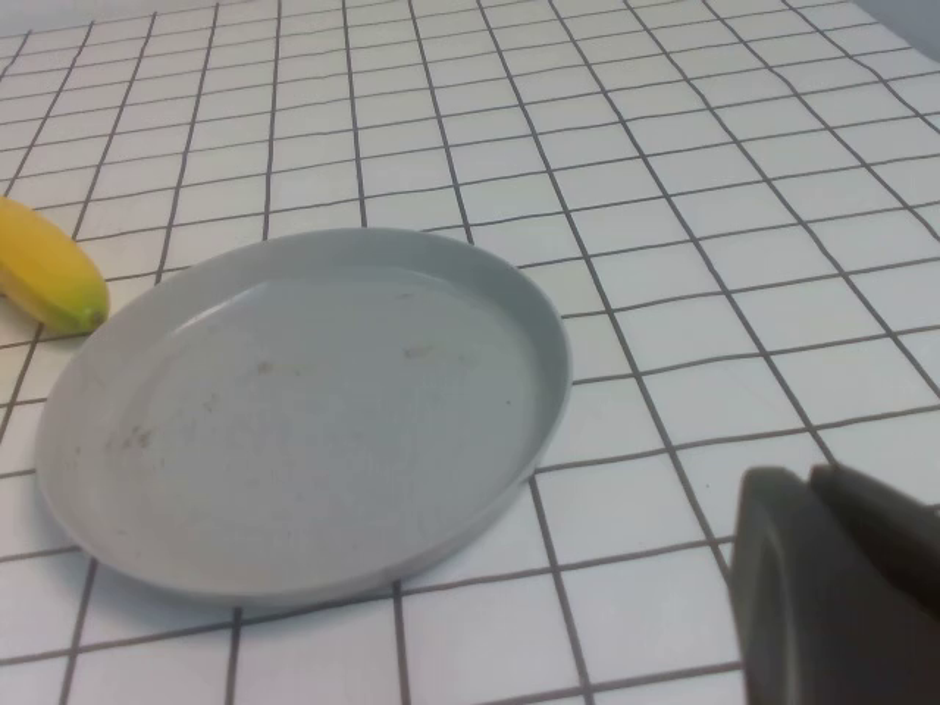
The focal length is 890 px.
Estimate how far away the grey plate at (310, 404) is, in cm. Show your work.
Actual size ≈ 18.9 cm
Edges: (39, 480), (569, 358)
Size in the image = sqrt((569 - 39)^2 + (480 - 358)^2) = 544 px
Distance = focal length * actual size / size in the image = 890 * 18.9 / 544 = 30.9 cm
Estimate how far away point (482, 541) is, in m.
0.290
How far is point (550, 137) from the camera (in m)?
0.495
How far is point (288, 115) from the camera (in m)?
0.545
